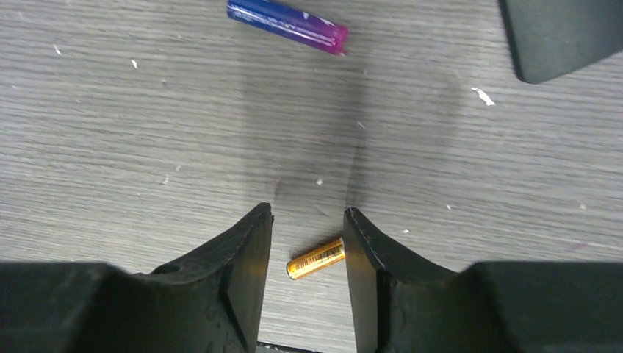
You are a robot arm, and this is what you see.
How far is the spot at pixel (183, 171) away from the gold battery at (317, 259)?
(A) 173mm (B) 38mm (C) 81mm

C

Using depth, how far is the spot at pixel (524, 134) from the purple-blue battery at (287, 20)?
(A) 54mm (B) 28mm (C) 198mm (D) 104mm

D

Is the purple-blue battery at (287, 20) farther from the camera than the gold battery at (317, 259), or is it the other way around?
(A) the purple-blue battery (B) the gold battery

B

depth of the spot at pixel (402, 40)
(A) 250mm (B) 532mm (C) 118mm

C

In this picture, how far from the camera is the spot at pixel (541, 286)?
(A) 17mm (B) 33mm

B

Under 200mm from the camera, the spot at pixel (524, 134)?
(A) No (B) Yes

B

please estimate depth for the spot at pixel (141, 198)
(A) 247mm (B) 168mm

B

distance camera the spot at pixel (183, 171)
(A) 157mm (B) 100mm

A

